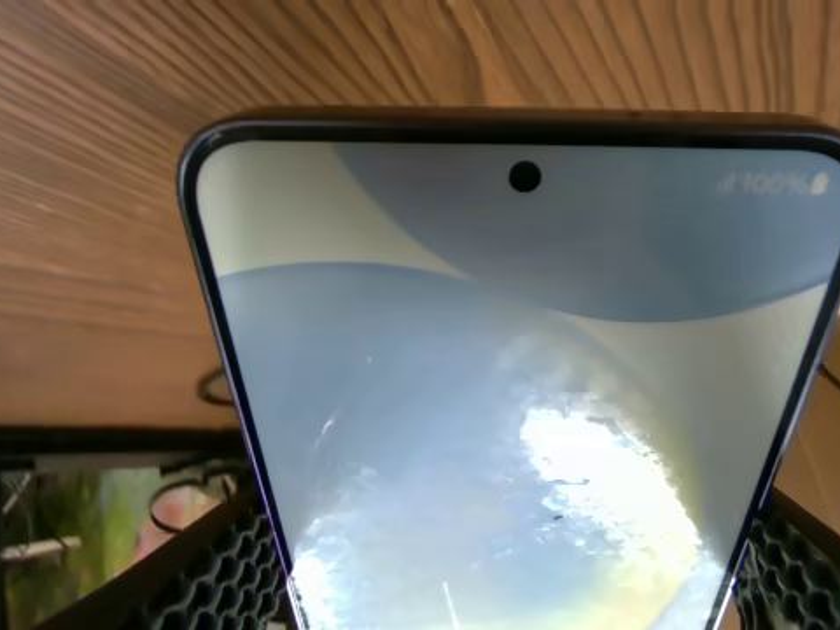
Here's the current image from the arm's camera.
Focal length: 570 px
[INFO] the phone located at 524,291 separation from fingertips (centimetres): 4
